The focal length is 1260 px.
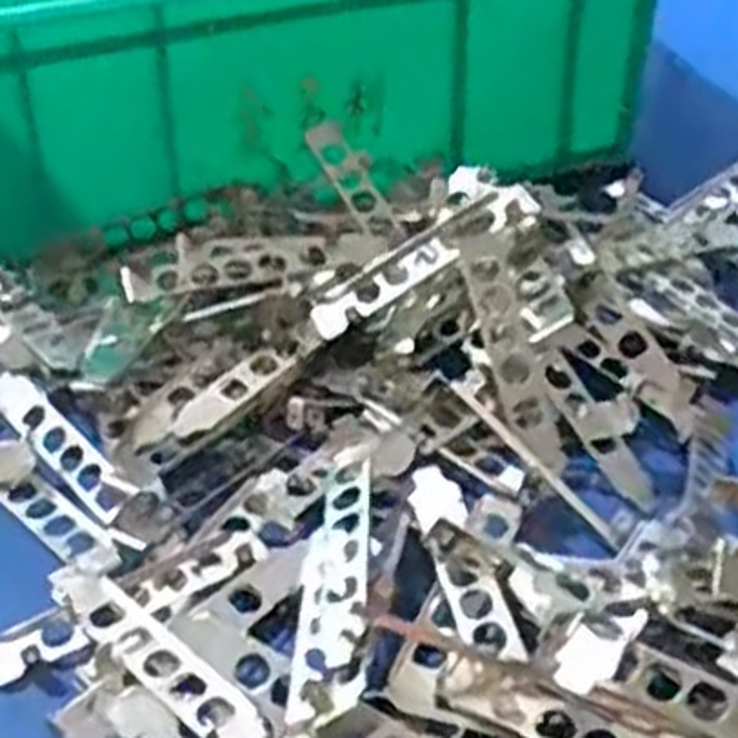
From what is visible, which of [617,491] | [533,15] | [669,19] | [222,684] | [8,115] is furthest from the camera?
[669,19]

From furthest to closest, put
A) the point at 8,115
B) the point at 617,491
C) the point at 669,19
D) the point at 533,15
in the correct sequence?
1. the point at 669,19
2. the point at 533,15
3. the point at 8,115
4. the point at 617,491

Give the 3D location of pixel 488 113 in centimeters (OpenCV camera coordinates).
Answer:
(6.6, -14.2, 70.4)

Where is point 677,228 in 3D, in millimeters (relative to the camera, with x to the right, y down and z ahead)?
(158, -72, 655)

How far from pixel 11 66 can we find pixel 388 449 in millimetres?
261

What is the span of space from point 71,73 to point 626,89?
0.313 metres

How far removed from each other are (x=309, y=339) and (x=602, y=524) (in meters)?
0.156

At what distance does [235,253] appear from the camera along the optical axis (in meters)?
0.581

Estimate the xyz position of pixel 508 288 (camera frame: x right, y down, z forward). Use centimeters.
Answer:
(6.0, -3.5, 55.0)

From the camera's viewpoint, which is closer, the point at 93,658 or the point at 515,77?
the point at 93,658

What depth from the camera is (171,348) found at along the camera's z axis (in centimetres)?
56.5

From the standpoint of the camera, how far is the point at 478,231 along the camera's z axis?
1.832 ft

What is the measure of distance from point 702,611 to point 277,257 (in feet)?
0.839

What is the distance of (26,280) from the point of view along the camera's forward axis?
2.023ft

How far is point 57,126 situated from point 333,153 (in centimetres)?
13.9

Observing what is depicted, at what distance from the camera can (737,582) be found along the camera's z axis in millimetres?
439

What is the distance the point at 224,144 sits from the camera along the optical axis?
0.657m

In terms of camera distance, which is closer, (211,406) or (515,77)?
(211,406)

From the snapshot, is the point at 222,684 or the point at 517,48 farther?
the point at 517,48

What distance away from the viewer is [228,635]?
445 mm

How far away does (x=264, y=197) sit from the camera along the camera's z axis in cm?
64.4

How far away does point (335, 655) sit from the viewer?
0.425 meters

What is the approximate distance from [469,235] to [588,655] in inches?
8.60
